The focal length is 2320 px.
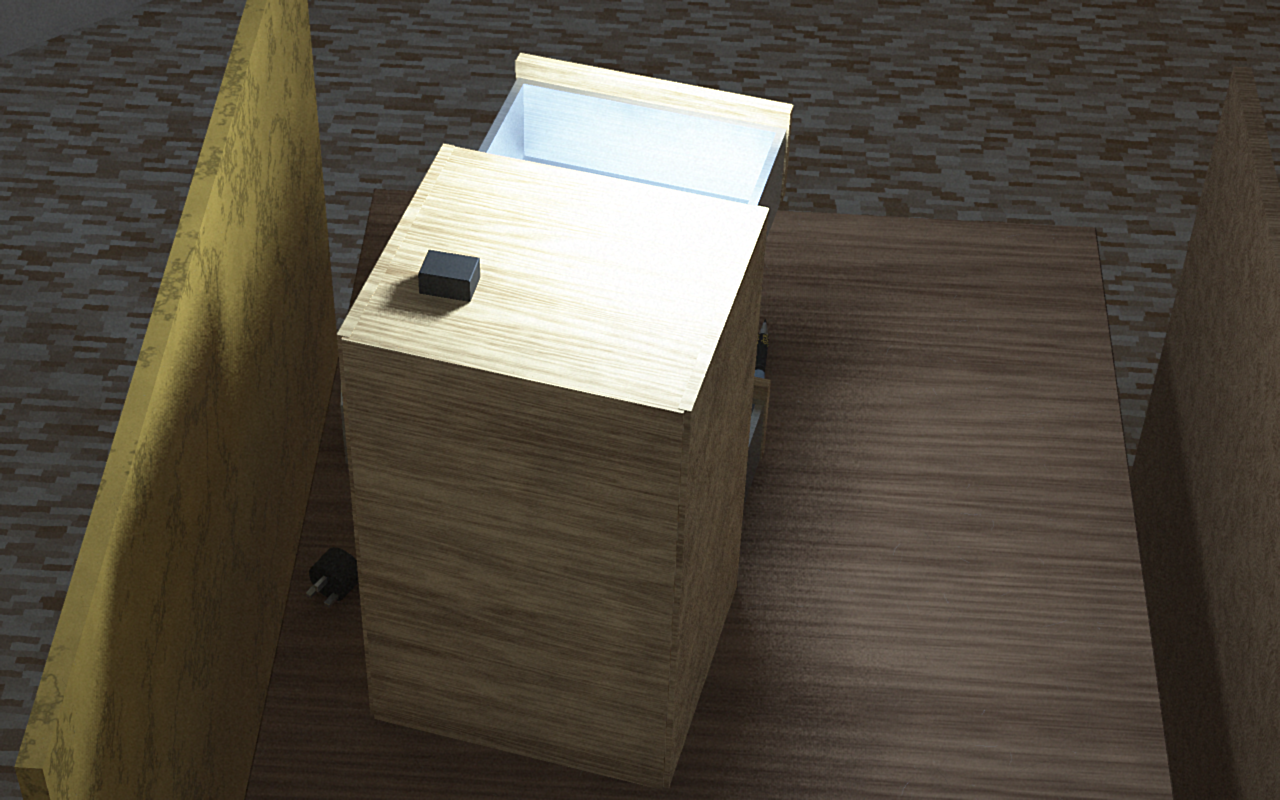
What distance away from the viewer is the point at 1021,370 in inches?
99.24

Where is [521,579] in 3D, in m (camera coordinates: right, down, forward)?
(-0.100, 0.152, 1.961)

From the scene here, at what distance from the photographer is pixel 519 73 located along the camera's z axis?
83.56 inches

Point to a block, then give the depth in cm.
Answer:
[449,275], 184.4 cm

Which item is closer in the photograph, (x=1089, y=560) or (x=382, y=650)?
(x=382, y=650)

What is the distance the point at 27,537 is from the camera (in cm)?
351.9

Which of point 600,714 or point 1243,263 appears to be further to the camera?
point 1243,263

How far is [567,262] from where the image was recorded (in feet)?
6.214

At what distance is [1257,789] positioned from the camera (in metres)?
2.270

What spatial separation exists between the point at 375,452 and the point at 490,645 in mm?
234

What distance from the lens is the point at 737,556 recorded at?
224.3 centimetres

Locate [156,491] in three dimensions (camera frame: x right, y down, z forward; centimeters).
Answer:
(-40.6, 7.7, 194.4)

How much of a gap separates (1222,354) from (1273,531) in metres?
0.313

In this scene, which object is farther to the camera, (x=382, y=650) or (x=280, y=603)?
(x=280, y=603)

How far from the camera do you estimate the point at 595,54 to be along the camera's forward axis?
174.92 inches

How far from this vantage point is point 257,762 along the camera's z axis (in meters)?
2.119

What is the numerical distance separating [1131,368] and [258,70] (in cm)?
198.7

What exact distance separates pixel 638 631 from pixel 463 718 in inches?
9.52
